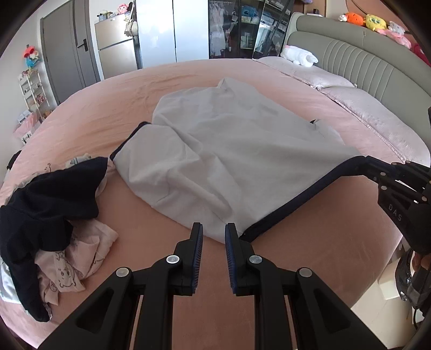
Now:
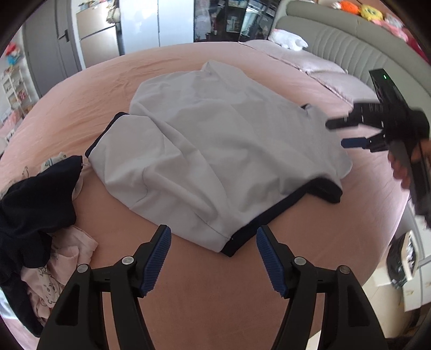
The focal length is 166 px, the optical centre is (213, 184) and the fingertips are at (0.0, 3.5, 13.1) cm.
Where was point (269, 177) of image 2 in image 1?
[279, 181]
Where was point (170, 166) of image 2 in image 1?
[191, 169]
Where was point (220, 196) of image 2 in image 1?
[235, 197]
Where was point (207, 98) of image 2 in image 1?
[224, 113]
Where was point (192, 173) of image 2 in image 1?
[210, 176]
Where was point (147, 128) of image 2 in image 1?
[169, 137]
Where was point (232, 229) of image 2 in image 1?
[244, 225]
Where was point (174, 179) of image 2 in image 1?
[195, 180]
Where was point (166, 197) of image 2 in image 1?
[185, 197]
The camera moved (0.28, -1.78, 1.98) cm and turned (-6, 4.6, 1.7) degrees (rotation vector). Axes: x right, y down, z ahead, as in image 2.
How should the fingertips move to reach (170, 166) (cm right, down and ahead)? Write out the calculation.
Match in image 1: (191, 169)
Lens distortion: small
With the camera's turn undone = (191, 169) rotated by (6, -4.6, -1.7) degrees = (176, 152)
Shift in y = 152 - 166 = -14 px
Pixels from centre = 152 - 184 = -32 px
Depth = (focal length · move down - pixels from centre · move ahead) / shift = (166 · (-1.78) - (-32) · 1.98) / (-14) = (-295.48 - (-63.36)) / (-14) = -232.12 / (-14) = 16.6 cm
Right of the camera = (x - centre x) · depth / focal length = (170 - 213) · 16.6 / 166 = -4.3 cm
Down from the camera = (y - centre y) · depth / focal length = (166 - 184) · 16.6 / 166 = -1.8 cm
Offset = (right, down, depth) - fingertips = (-4.3, -1.8, 16.6) - (0.0, 3.5, 13.1) = (-4.3, -5.3, 3.5) cm
Is that point where the fingertips would close? no
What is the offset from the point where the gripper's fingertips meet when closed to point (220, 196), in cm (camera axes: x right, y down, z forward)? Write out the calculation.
Match in image 1: (235, 197)
Lens distortion: small
With the camera's turn undone = (235, 197) rotated by (6, -4.6, -1.7) degrees = (222, 179)
Shift in y = 179 - 196 = -17 px
Pixels from centre = 179 - 184 = -5 px
Depth = (focal length · move down - pixels from centre · move ahead) / shift = (166 · (-1.78) - (-5) · 1.98) / (-17) = (-295.48 - (-9.9)) / (-17) = -285.58 / (-17) = 16.8 cm
Right of the camera = (x - centre x) · depth / focal length = (220 - 213) · 16.8 / 166 = 0.7 cm
Down from the camera = (y - centre y) · depth / focal length = (196 - 184) · 16.8 / 166 = 1.2 cm
Offset = (right, down, depth) - fingertips = (0.7, 1.2, 16.8) - (0.0, 3.5, 13.1) = (0.7, -2.3, 3.7) cm
Is that point where the fingertips would close? no
